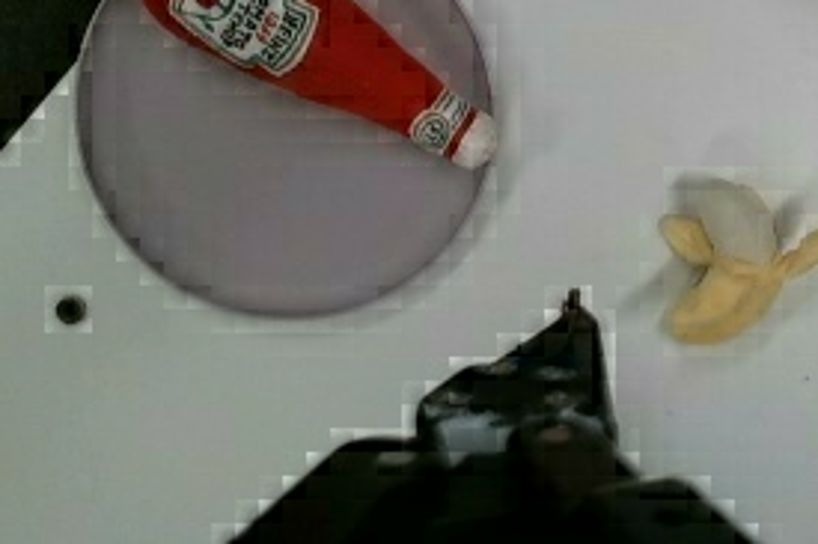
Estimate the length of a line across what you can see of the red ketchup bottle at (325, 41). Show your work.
True size ≈ 6.1 cm
Opposite edges: (298, 92), (347, 0)
Apparent size = √((347 - 298)² + (92 - 0)²) = 104 px
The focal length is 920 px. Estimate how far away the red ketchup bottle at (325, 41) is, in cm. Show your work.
Distance = focal length · true size / apparent size = 920 · 6.1 / 104 = 54.0 cm
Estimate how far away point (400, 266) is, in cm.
56.2
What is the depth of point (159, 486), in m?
0.568
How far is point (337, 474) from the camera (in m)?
0.101
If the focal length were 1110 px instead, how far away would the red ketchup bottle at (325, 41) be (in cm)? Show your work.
Distance = focal length · true size / apparent size = 1110 · 6.1 / 104 = 65.1 cm
